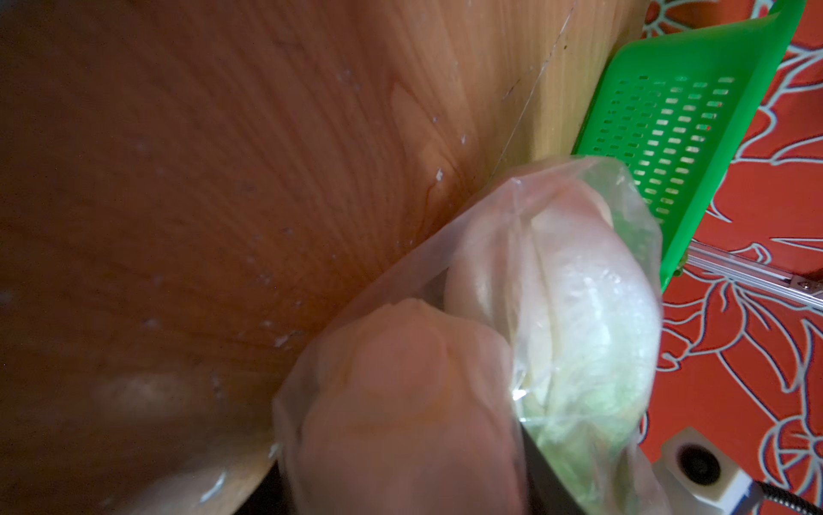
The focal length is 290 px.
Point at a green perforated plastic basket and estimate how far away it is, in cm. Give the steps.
Position in the image: (681, 88)
Edges: (601, 78), (738, 146)
Size in the image = sqrt((738 - 601)**2 + (146 - 78)**2) = 153 px
Real size ~ 11.0 cm
Distance = focal length * real size / size in the image = 290 * 11.0 / 153 = 20.8 cm
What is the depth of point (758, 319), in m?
0.561
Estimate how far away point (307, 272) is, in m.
0.080
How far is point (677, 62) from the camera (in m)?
0.215
